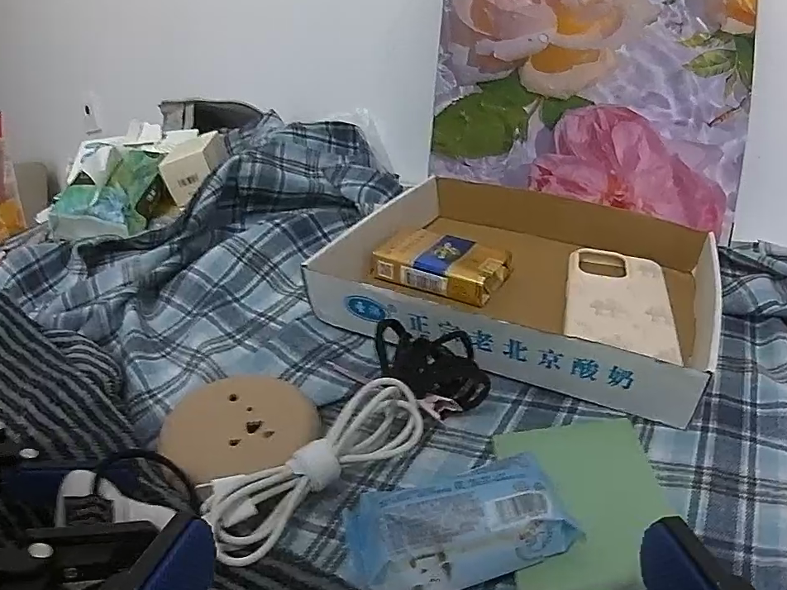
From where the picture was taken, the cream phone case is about 31.0 cm away.
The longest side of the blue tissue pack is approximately 7.7 cm.
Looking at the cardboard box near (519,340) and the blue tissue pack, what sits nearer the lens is the blue tissue pack.
